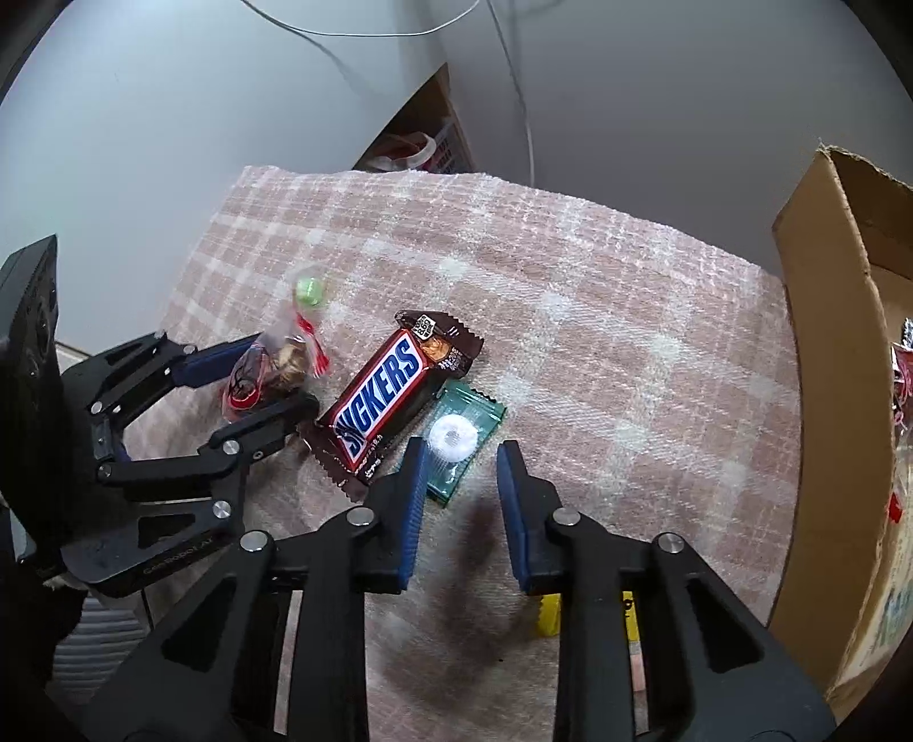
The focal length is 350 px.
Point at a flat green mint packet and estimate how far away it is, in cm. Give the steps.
Pixel: (468, 434)
Edge pixels: (426, 425), (473, 455)
Apparent size = √((473 - 426)² + (455 - 425)²) = 56 px
True size ≈ 2.1 cm
Distance = focal length × true size / apparent size = 350 × 2.1 / 56 = 13.1 cm
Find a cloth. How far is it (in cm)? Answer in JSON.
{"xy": [600, 354], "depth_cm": 12.8}
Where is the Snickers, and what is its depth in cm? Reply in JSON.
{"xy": [388, 394], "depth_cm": 12.8}
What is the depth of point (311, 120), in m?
0.309
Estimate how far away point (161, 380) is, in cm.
12.7
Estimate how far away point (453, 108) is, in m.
0.550
